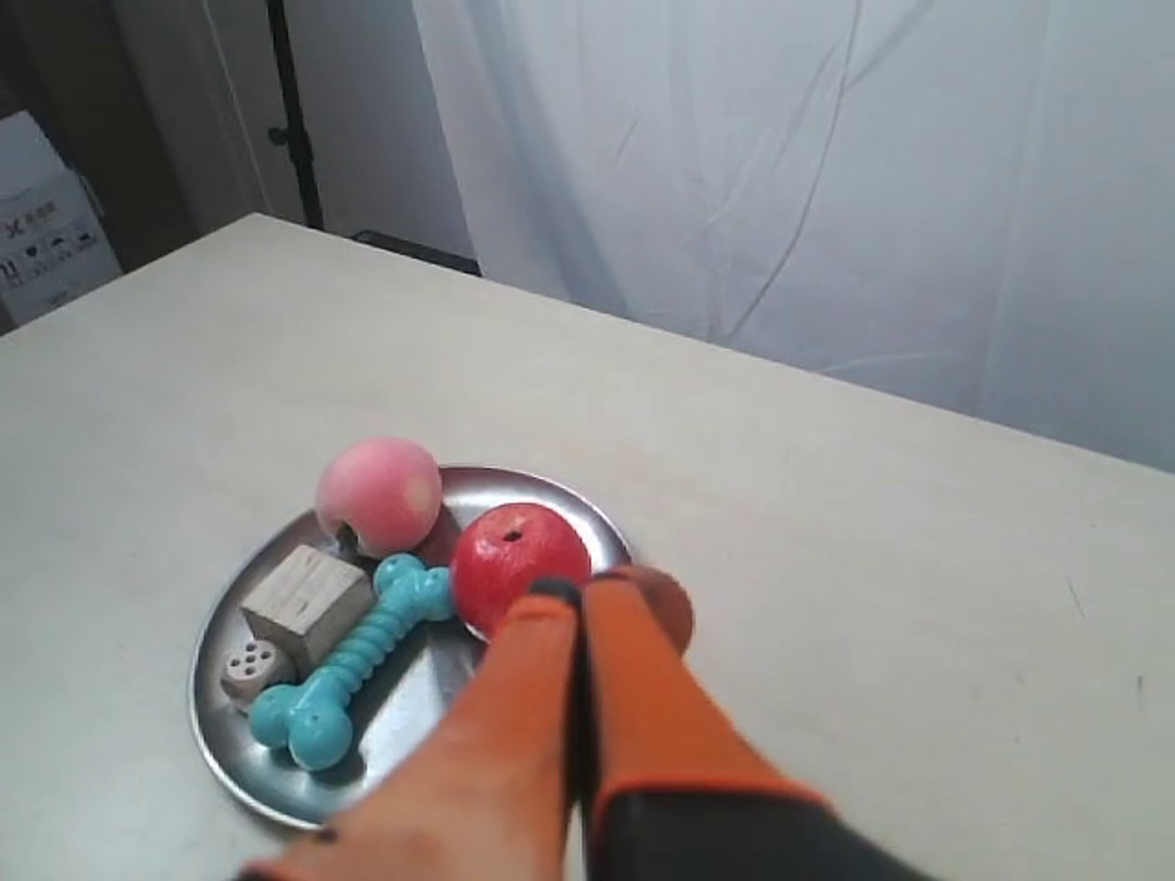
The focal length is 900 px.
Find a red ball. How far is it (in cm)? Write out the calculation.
Position in the image: (516, 560)
Edge pixels: (454, 594), (571, 525)
Span in the image = √((571 - 454)² + (594 - 525)²) = 136 px
Real span ≈ 7.4 cm
Depth = focal length · real span / span in the image = 900 · 7.4 / 136 = 49.0 cm
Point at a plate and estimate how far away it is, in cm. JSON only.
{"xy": [604, 529], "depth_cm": 57.0}
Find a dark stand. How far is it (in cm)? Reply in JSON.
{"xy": [285, 94], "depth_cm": 100.3}
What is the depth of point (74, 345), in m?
0.86
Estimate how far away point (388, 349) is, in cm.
80.8
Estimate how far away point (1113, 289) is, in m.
0.67
